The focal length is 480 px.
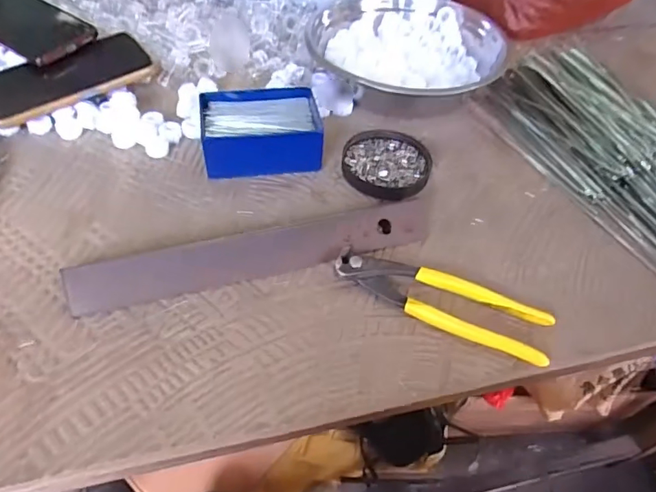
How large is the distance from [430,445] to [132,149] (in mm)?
825

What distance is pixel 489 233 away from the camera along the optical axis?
0.431 m

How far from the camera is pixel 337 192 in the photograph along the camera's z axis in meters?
0.453

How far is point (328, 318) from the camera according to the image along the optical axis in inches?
14.33

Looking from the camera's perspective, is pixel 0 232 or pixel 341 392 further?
pixel 0 232

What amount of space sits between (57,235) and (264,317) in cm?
19.3

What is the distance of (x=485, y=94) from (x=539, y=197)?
0.178 metres

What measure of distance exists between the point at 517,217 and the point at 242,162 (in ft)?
0.849

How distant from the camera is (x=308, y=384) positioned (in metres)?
0.329

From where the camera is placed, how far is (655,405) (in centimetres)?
94.1

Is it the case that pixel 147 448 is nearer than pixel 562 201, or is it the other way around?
pixel 147 448

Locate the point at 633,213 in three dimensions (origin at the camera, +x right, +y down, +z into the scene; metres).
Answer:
(0.283, -0.030, 0.449)

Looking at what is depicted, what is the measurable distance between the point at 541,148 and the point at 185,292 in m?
0.392

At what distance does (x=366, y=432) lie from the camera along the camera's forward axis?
1026 mm

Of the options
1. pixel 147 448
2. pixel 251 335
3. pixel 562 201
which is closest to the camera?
pixel 147 448

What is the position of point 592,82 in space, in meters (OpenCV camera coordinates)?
(0.298, -0.184, 0.544)

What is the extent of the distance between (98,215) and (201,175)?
9.7 centimetres

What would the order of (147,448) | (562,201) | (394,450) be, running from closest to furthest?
(147,448) → (562,201) → (394,450)

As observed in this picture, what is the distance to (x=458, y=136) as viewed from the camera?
52.4 centimetres

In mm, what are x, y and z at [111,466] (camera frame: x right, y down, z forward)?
(-131, 134, 293)

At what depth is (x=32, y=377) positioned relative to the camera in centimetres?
32.3

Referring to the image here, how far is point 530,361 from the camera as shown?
1.136ft

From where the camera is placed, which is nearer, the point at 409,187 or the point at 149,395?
the point at 149,395
